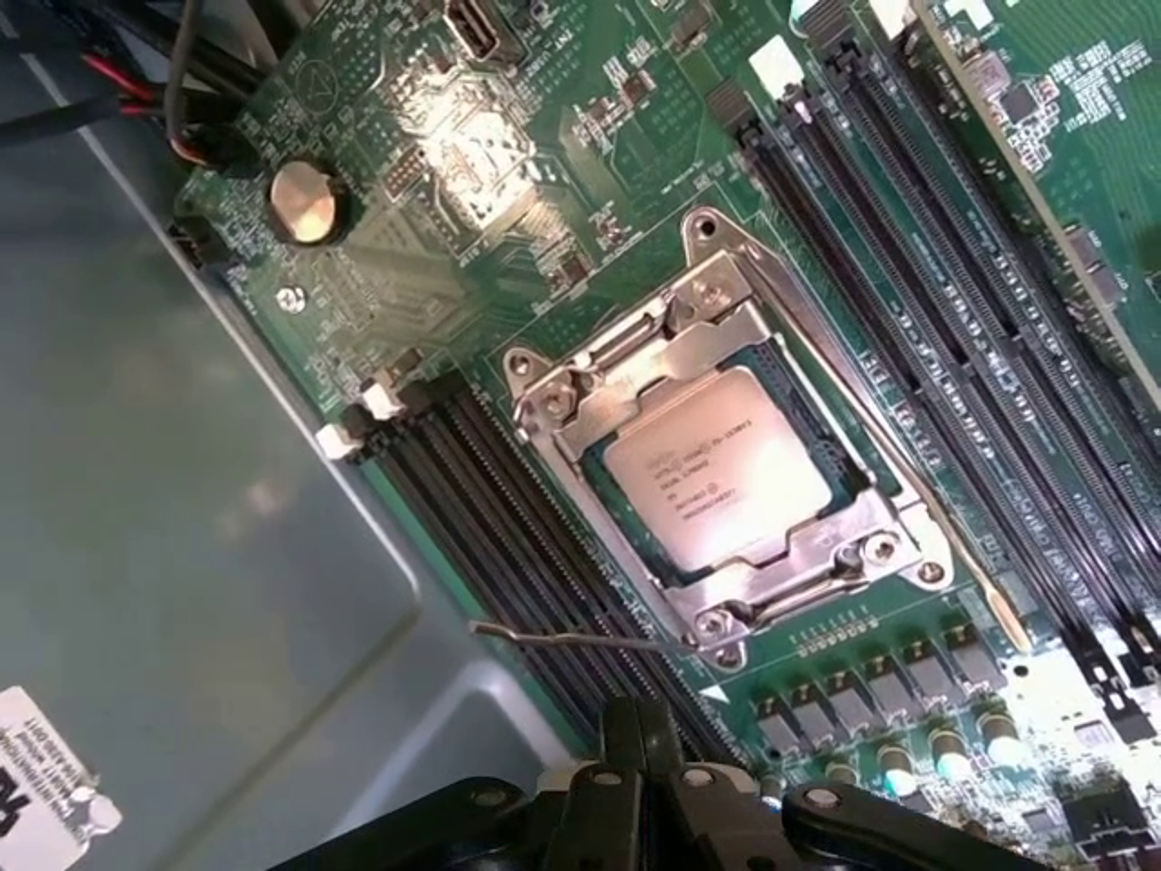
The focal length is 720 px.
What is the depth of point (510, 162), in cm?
16.9
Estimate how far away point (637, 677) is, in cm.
20.2
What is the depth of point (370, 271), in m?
0.19
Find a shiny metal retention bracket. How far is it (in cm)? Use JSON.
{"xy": [702, 316], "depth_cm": 16.2}
